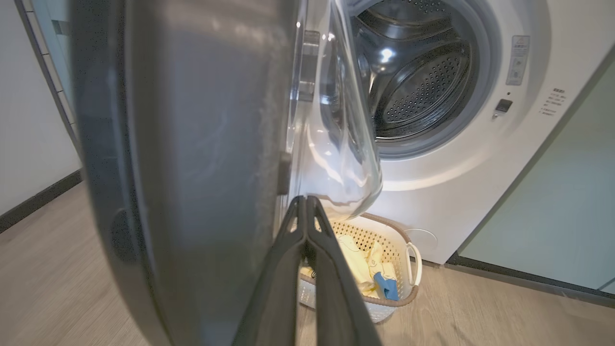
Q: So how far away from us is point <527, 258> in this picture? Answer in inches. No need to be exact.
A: approximately 23in
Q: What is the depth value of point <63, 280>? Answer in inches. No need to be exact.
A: approximately 21in
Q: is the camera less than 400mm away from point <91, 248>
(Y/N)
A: N
